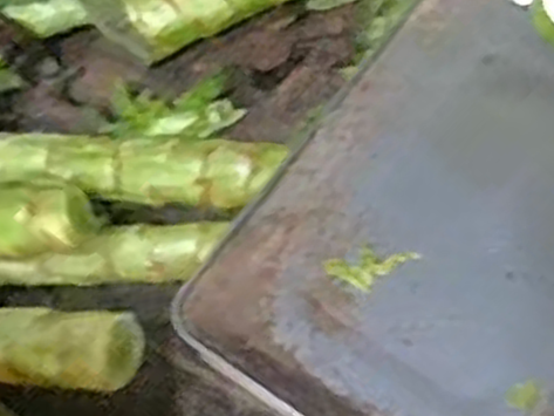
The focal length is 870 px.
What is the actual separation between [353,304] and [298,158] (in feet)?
0.351

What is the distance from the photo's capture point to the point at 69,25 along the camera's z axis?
2.523 ft

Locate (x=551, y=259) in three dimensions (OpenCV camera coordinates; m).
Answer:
(0.165, 0.031, 0.511)

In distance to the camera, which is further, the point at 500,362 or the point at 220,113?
the point at 220,113

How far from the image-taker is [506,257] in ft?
1.701

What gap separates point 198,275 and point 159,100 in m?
0.225

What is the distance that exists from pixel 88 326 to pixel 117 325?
0.017m

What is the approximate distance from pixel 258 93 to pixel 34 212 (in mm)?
198

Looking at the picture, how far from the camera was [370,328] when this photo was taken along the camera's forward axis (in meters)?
0.519

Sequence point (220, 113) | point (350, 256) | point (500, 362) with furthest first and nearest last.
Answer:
point (220, 113) → point (350, 256) → point (500, 362)

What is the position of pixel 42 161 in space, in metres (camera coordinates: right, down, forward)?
(-0.163, -0.032, 0.700)

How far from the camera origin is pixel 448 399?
1.609ft

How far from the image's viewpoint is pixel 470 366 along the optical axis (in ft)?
1.621

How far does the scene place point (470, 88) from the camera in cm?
57.2

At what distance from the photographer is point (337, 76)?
2.401 ft

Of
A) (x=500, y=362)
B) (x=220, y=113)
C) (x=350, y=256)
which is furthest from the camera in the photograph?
(x=220, y=113)

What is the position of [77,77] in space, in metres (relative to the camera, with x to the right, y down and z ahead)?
(-0.157, -0.105, 0.792)

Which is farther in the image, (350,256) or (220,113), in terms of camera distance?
(220,113)

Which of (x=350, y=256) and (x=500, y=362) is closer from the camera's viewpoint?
(x=500, y=362)

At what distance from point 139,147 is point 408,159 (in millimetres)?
219

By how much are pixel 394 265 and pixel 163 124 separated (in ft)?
0.861

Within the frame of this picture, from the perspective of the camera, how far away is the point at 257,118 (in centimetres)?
73.0

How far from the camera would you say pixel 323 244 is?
1.798 ft
